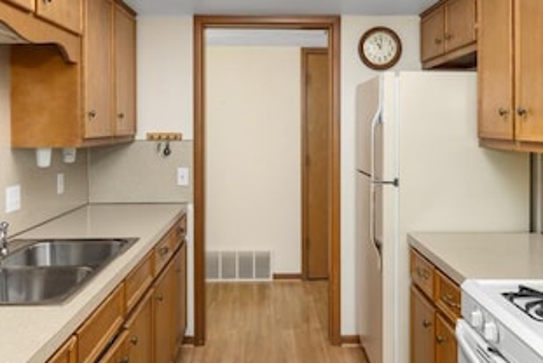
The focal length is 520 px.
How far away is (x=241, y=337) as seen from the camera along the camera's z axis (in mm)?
3643

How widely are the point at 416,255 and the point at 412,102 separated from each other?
0.73 m

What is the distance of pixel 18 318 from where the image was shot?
1.37m

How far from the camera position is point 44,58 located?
229cm

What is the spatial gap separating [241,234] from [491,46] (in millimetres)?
3116

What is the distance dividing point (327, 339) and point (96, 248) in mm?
1914

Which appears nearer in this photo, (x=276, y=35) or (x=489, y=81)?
(x=489, y=81)

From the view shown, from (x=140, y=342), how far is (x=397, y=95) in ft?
5.25

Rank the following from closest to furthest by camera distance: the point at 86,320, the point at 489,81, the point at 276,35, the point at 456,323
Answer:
the point at 86,320, the point at 456,323, the point at 489,81, the point at 276,35

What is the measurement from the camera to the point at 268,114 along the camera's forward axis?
15.7ft

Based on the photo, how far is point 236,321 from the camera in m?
3.93

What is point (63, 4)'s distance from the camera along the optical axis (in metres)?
2.11

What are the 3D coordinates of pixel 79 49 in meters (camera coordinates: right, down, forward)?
(-0.89, -0.62, 2.33)

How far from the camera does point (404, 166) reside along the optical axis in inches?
98.6

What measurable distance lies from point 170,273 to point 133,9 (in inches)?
63.7

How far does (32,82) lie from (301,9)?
5.40ft

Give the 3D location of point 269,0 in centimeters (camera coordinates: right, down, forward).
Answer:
(-1, -106, 293)

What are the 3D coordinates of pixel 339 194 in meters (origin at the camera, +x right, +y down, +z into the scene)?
(0.45, 0.07, 3.42)

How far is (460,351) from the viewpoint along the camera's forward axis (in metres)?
1.80

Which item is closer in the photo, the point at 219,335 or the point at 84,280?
the point at 84,280

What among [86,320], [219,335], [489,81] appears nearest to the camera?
[86,320]

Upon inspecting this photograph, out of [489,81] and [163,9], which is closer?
[489,81]

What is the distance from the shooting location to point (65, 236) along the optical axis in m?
2.37
